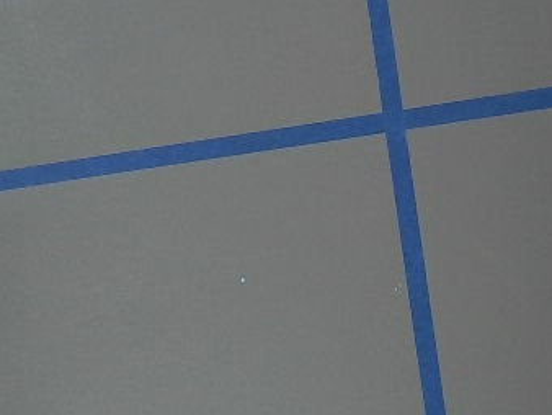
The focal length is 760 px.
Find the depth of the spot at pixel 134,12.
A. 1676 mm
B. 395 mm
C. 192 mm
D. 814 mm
B
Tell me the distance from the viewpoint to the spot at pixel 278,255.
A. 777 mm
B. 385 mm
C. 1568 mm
B
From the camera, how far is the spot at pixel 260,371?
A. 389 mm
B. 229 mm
A
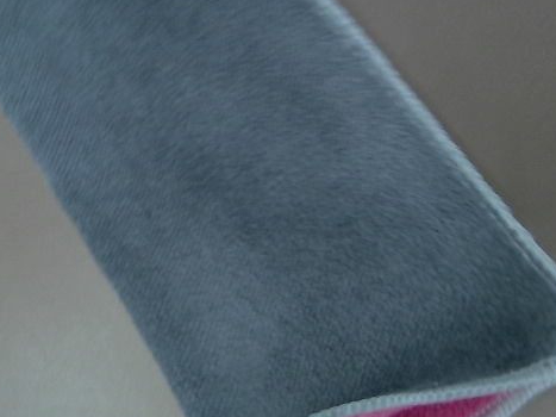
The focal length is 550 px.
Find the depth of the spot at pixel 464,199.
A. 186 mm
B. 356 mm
A
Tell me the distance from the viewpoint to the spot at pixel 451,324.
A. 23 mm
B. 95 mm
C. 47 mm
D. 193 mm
D
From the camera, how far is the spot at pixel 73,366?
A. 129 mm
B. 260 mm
B
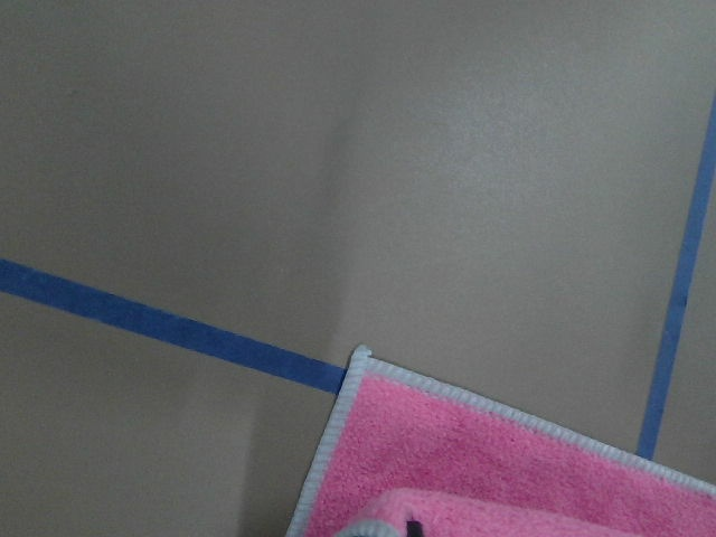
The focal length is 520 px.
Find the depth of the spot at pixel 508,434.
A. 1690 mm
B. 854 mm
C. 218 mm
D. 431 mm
C
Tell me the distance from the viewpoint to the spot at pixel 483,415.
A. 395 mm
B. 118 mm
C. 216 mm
C
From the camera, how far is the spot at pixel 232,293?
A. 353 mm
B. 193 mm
B
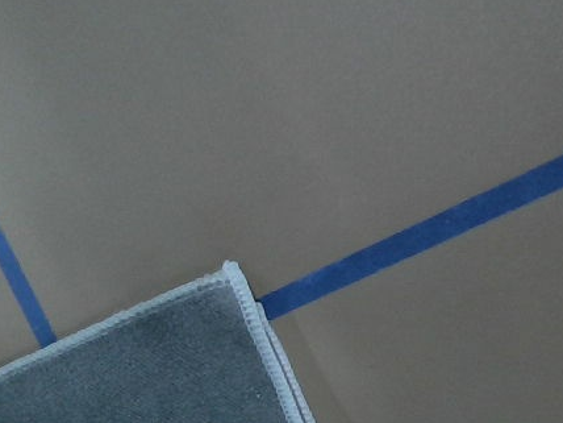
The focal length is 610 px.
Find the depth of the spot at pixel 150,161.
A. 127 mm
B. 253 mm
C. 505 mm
B
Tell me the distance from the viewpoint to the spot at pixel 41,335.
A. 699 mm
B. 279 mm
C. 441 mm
B
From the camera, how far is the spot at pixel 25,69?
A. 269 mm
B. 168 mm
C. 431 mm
A
